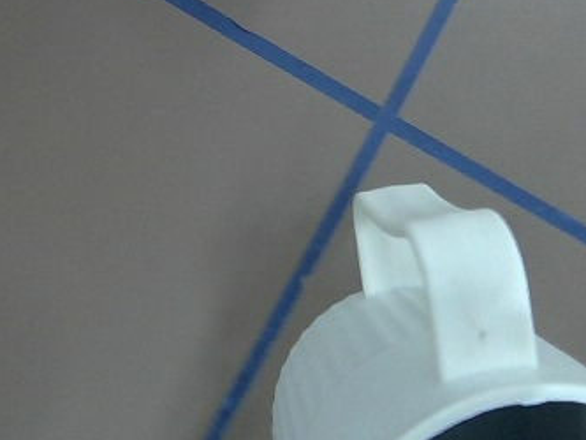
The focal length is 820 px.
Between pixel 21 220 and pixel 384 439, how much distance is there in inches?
12.36

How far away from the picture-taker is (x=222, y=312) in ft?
1.533

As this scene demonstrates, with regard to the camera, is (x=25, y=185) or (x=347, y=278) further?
(x=347, y=278)

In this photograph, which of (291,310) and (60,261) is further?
(291,310)

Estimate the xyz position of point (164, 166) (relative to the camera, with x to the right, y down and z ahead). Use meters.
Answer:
(-0.071, -0.030, 0.447)

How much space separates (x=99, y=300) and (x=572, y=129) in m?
0.291

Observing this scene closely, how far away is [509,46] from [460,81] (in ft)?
0.117

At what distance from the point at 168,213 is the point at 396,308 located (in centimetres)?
26.0

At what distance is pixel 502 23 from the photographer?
0.471m

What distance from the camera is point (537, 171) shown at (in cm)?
49.0

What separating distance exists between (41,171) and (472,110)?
9.68 inches

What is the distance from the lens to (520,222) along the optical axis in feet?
1.617

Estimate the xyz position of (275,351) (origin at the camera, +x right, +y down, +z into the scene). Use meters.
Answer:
(-0.010, 0.075, 0.477)

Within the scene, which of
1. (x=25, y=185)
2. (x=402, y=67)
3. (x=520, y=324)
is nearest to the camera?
(x=520, y=324)

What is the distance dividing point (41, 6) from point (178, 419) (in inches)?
9.51

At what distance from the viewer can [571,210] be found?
1.633ft

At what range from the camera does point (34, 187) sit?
0.436 meters

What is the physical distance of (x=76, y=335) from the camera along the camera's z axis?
45.3 cm

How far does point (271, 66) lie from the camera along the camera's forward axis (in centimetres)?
44.9

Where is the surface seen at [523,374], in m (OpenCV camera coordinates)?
(0.049, 0.033, 0.182)

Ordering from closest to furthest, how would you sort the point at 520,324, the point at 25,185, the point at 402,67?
1. the point at 520,324
2. the point at 25,185
3. the point at 402,67

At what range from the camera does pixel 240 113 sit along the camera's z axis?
0.451 m

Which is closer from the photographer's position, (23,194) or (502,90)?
(23,194)
